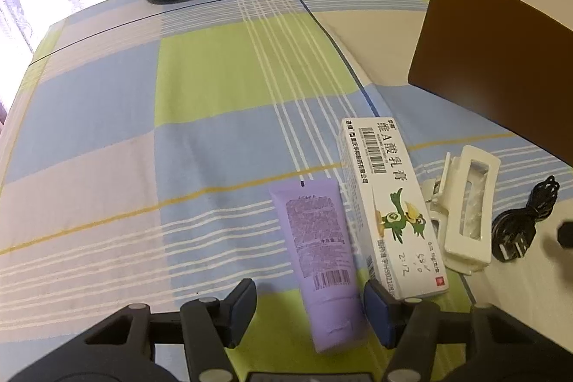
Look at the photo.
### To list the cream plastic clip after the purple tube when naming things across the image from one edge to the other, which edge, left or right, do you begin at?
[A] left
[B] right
A

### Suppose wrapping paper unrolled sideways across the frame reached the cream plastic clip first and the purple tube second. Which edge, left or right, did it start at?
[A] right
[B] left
A

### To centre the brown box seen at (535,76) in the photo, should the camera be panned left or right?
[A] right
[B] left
A

